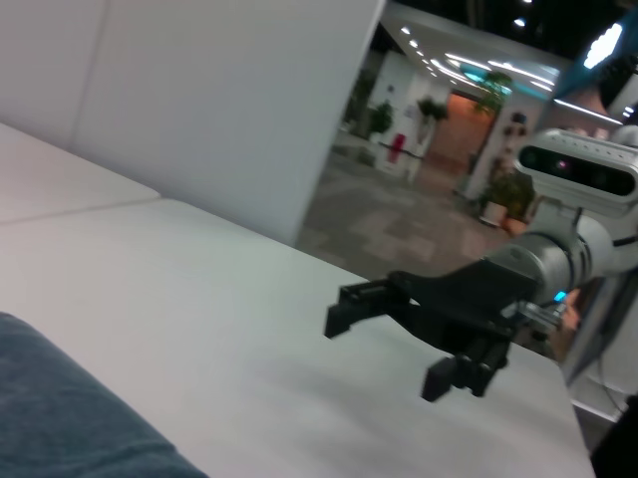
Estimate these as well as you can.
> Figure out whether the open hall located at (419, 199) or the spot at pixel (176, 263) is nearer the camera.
the spot at pixel (176, 263)
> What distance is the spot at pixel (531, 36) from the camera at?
476.2 centimeters
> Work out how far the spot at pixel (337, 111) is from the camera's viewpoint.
84.1 centimeters
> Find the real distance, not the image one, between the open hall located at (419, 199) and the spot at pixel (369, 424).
494.6 centimeters
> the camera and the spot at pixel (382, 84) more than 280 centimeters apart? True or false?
true
